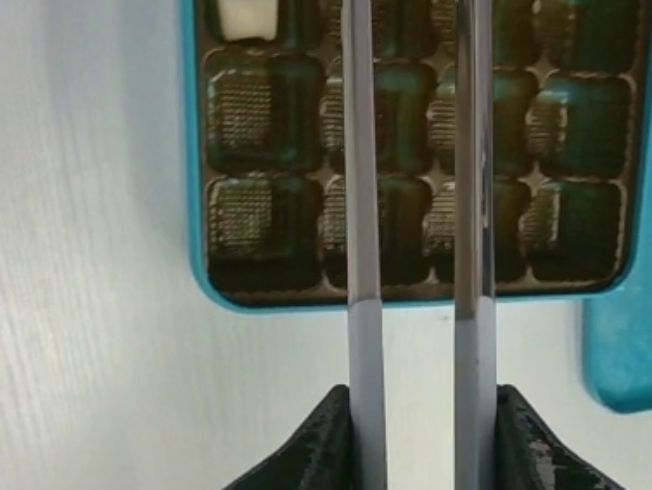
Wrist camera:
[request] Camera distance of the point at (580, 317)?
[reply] About 14.4 in from the camera.
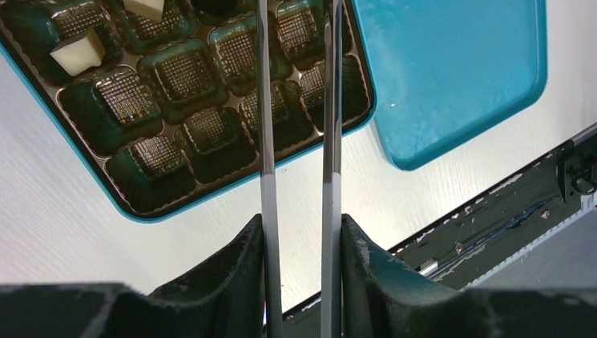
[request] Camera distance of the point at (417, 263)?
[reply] About 15.3 in from the camera.
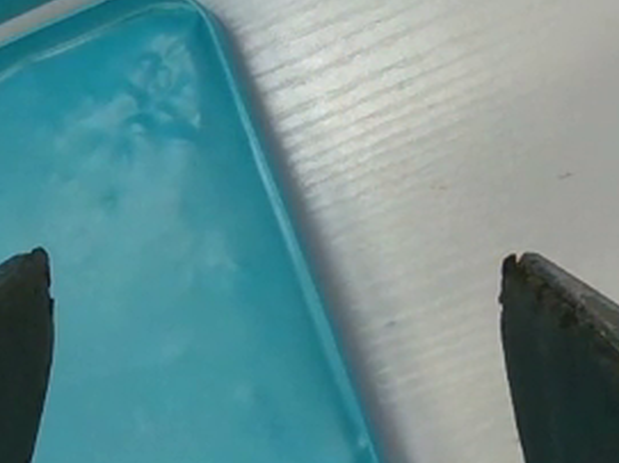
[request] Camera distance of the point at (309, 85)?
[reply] About 10.0 in from the camera.
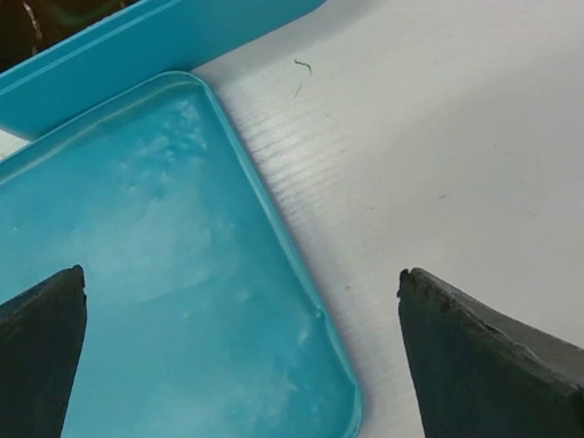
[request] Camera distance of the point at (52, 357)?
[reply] About 4.6 in from the camera.
